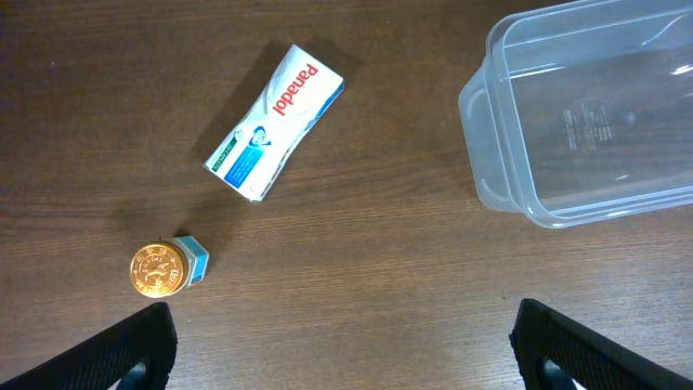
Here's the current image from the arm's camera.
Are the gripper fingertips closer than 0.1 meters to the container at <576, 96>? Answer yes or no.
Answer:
no
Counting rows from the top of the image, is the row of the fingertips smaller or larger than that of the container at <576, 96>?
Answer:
larger
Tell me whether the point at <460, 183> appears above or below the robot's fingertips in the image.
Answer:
above
